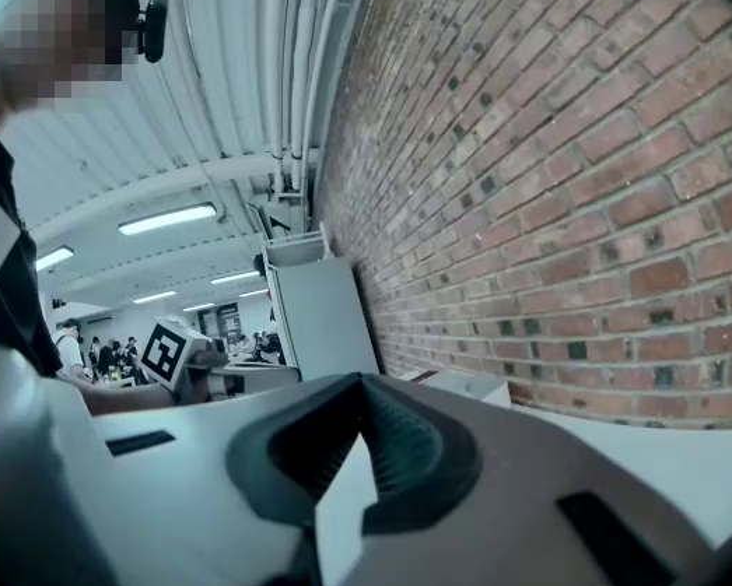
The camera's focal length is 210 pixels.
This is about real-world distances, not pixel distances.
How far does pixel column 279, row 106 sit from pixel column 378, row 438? I'd say 1674 millimetres.
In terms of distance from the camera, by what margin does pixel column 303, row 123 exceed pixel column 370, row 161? It's 280 millimetres farther away.
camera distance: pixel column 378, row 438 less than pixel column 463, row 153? Yes
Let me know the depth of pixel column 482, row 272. Looks like 526 millimetres.
